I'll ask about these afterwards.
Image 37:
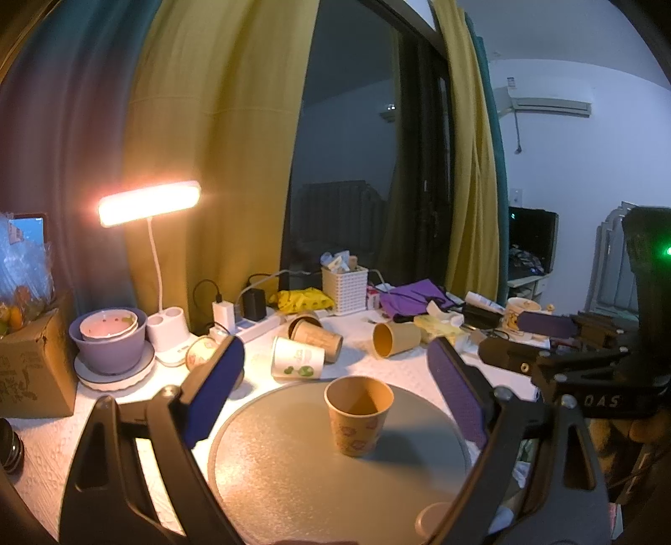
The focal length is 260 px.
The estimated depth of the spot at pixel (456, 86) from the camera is 109.3 cm.
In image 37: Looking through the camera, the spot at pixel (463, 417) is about 7.8 cm away.
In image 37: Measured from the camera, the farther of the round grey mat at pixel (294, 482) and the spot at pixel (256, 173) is the spot at pixel (256, 173).
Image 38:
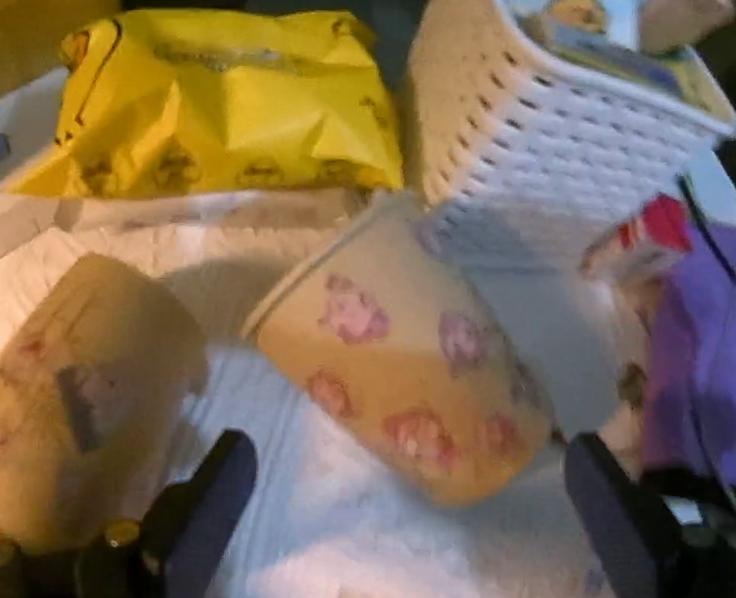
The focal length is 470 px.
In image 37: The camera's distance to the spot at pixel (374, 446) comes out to 25.4 cm.
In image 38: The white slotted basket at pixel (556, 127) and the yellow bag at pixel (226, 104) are 11.0 cm apart.
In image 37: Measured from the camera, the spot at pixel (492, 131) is 113.8 cm away.
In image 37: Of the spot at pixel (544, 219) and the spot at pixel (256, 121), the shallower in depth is the spot at pixel (256, 121).
